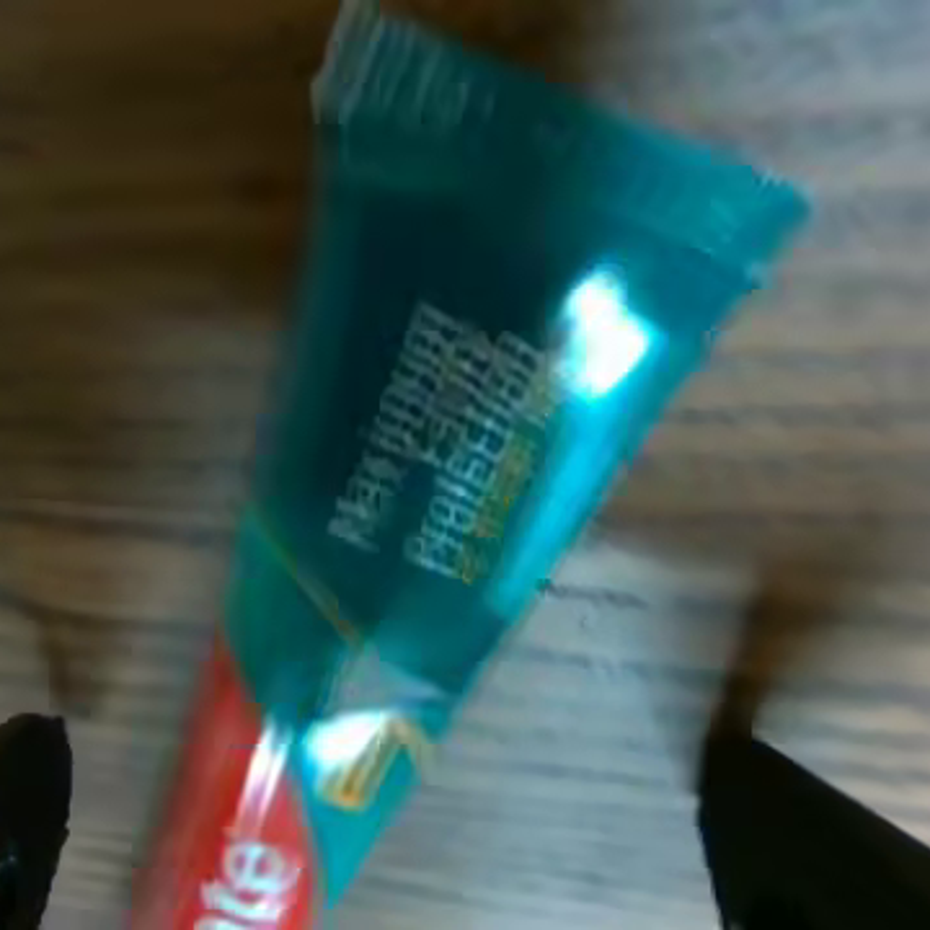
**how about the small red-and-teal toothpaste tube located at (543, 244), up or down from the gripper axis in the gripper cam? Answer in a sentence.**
Camera frame says up.

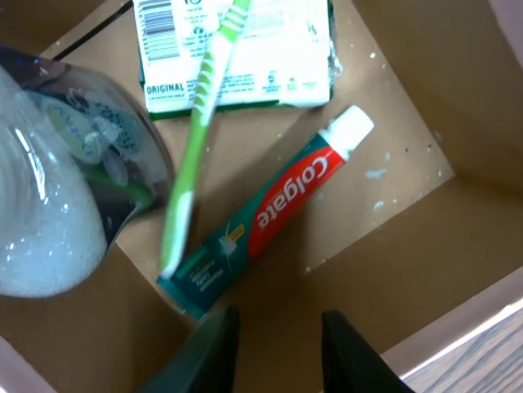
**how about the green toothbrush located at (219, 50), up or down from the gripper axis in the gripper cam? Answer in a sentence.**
Camera frame says up.

